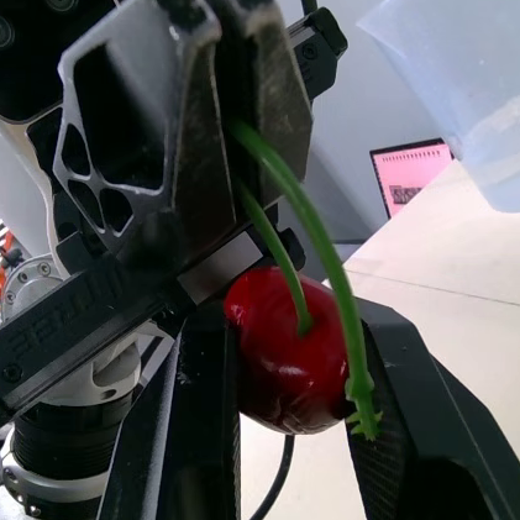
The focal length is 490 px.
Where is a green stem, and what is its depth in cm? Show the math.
Pixel: (250, 204)
Edges: (247, 187), (309, 330)
Size in pixels = √((309 − 247)² + (330 − 187)²) = 156 px
Real size ≈ 2.4 cm
Distance = focal length × real size / size in pixels = 490 × 2.4 / 156 = 7.5 cm
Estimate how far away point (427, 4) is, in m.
0.440
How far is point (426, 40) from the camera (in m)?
0.457
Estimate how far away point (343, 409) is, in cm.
7.4
